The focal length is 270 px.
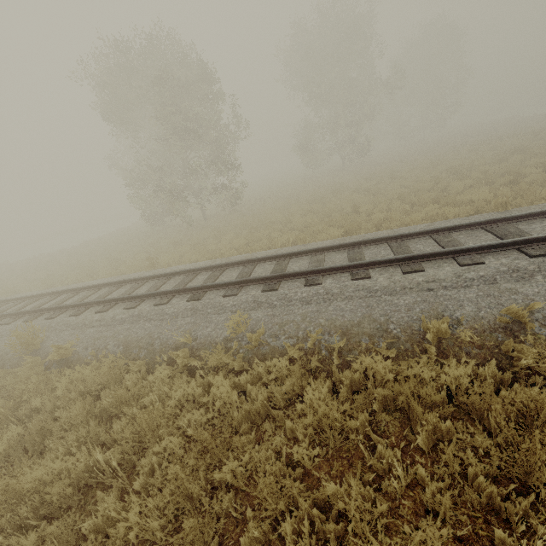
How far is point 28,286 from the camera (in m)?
16.7

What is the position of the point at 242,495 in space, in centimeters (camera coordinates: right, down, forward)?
(-37, 273, 335)

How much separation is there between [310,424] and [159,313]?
5.05 metres

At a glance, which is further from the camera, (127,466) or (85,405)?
(85,405)

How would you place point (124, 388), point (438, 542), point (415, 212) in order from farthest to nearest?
point (415, 212)
point (124, 388)
point (438, 542)

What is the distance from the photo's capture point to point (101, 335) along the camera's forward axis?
715 cm

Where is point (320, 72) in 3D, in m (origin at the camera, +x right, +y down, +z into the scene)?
(4.58, -19.35, 26.41)

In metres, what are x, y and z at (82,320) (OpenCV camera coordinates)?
(-5.70, 1.41, 8.16)

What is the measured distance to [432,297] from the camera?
5.12 metres

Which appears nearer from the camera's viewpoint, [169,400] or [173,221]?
[169,400]

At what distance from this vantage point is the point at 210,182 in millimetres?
29281

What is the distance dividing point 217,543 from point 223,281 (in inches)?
235

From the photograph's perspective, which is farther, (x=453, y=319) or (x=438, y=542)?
(x=453, y=319)

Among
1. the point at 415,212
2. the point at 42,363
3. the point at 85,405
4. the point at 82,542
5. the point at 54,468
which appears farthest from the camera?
the point at 415,212

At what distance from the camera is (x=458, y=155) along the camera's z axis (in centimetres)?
1989

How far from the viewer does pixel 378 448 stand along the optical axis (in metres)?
3.22

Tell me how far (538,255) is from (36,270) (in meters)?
25.7

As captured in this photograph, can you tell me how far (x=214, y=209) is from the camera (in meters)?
27.1

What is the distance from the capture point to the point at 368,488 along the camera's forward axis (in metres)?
2.91

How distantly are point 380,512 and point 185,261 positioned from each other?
474 inches
